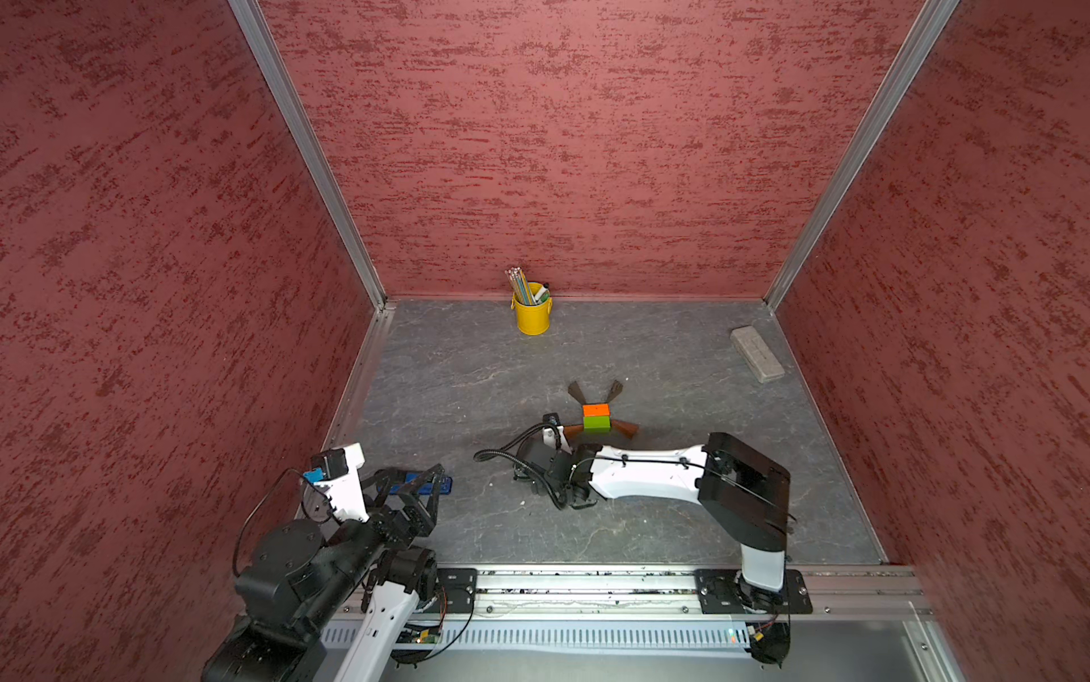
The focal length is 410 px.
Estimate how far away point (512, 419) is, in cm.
98.6
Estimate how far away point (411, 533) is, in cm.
50.1
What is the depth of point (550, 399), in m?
1.022
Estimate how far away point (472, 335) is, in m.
1.152
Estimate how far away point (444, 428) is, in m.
0.972
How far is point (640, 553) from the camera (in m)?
0.801
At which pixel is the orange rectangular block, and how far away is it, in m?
(589, 410), 0.970 m
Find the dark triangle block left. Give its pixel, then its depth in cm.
(574, 389), 101.3 cm
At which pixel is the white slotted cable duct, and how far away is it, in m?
(728, 633), 0.718 m
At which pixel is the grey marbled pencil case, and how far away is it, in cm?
(752, 348), 108.6 cm
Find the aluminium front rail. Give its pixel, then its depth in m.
(502, 592), 0.765 m
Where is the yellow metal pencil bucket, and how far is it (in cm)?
(533, 320), 111.9 cm
